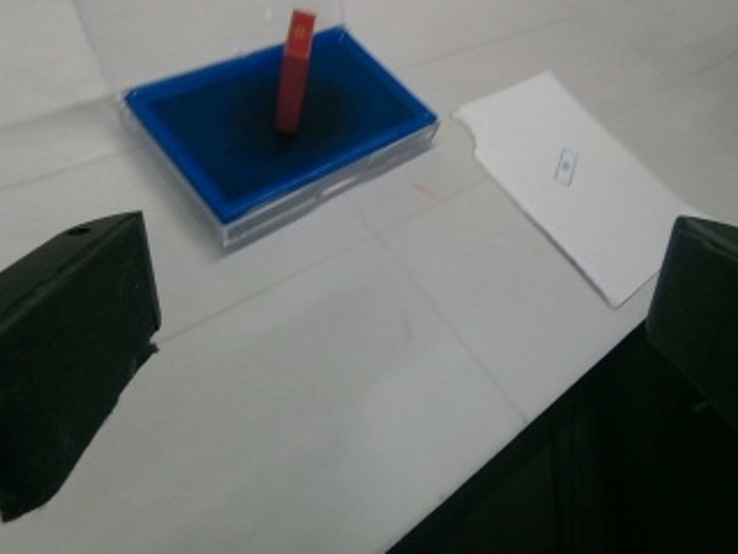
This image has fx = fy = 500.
The blue case at (x=215, y=130) is at a depth of 22.8 centimetres.
The sheet at (x=575, y=176) is at a depth of 29.6 centimetres.
The point at (x=74, y=474) is at a depth of 15.9 centimetres.
The point at (x=211, y=395) is at a depth of 18.2 centimetres.
The point at (x=639, y=45) is at a depth of 40.0 centimetres.
The point at (x=490, y=236) is at a depth of 25.5 centimetres.
From the viewpoint of this photo, the point at (x=543, y=81) is 33.8 centimetres away.
